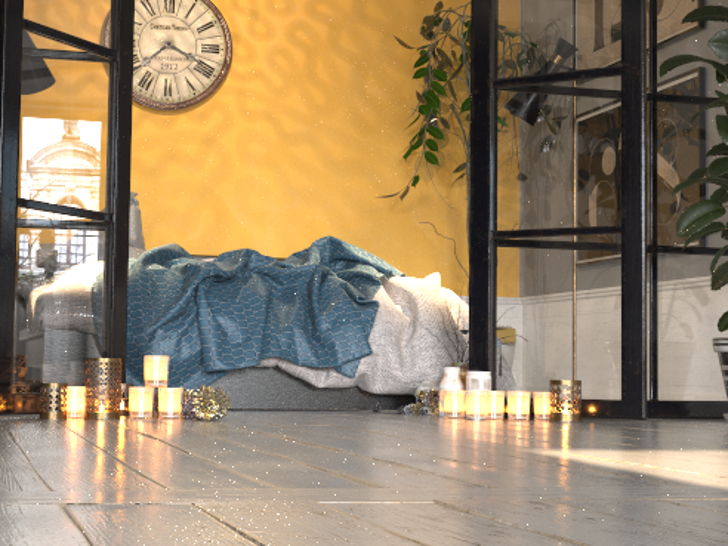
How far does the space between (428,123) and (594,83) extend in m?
2.65

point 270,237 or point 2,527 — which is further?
point 270,237

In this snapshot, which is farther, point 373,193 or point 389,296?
point 373,193

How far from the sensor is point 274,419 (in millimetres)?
4202

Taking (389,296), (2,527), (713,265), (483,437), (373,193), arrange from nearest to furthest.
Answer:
(2,527) < (483,437) < (713,265) < (389,296) < (373,193)

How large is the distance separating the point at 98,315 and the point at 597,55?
195 centimetres

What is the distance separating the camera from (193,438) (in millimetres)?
2975

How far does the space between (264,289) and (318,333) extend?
29 centimetres

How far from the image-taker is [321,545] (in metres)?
1.24

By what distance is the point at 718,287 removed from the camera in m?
4.71

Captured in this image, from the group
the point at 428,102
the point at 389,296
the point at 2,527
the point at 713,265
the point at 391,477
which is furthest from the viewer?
the point at 428,102

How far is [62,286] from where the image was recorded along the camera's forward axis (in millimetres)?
4120

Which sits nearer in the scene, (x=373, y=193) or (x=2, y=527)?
(x=2, y=527)

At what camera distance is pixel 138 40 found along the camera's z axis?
23.4 feet

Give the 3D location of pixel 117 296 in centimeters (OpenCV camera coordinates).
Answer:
(-83, 8, 436)

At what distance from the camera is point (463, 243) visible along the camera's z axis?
766 cm

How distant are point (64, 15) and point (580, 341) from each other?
2065 millimetres

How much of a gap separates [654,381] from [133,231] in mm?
2555

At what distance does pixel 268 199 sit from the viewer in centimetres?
733

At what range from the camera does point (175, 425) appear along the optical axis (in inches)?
145

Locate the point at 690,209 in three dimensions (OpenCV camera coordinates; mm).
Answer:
(1110, -217, 4553)

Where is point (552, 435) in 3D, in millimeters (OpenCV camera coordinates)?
(494, 428, 3482)

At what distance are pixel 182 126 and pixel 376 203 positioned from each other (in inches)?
46.9
